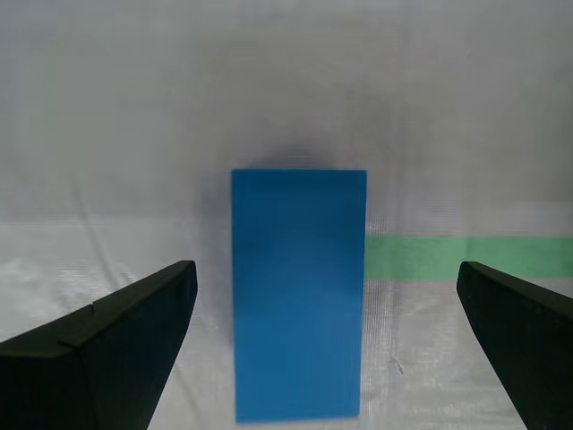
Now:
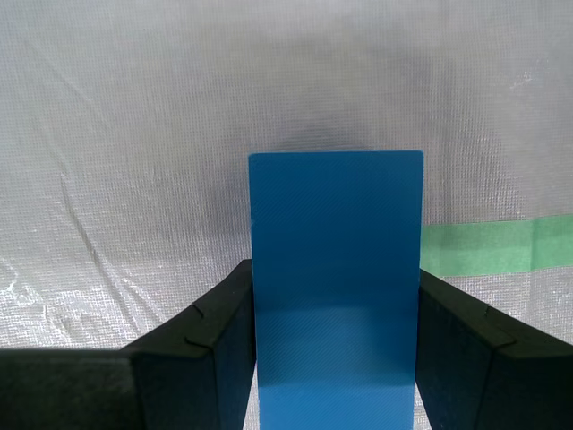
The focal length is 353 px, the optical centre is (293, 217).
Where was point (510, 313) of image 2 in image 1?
[446, 315]
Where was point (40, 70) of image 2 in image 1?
[63, 75]
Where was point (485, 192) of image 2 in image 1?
[431, 212]
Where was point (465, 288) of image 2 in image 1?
[409, 291]
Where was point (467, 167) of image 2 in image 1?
[417, 191]
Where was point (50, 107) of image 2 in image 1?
[68, 108]
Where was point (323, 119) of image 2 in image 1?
[302, 140]
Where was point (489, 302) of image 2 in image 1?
[429, 305]
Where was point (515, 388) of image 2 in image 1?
on the gripper
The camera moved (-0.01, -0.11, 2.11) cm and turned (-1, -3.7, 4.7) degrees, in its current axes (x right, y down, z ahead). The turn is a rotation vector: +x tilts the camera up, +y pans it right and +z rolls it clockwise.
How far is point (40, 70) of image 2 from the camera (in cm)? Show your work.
Same point in image 1: (63, 75)
Lens distortion: small
With the camera's turn undone = (63, 75) rotated by (1, 3.7, -4.7) degrees = (82, 91)
Disparity in x = 82 − 40 = 42 px
Pixels from centre = 82 − 293 = -211 px
Depth = (focal length × move right − pixels from centre × move ahead) ÷ disparity = (353 × (-0.01) − (-211) × 2.11) ÷ 42 = (-3.53 − (-445.21)) ÷ 42 = 441.68 ÷ 42 = 10.5 cm
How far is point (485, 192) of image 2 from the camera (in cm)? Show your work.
Same point in image 1: (431, 212)
Lens distortion: small
With the camera's turn undone = (431, 212) rotated by (1, 3.7, -4.7) degrees = (457, 193)
Disparity in x = 457 − 485 = -28 px
Pixels from centre = 457 − 293 = 164 px
Depth = (focal length × move right − pixels from centre × move ahead) ÷ disparity = (353 × (-0.01) − 164 × 2.11) ÷ (-28) = (-3.53 − 346.04) ÷ (-28) = -349.57 ÷ (-28) = 12.5 cm
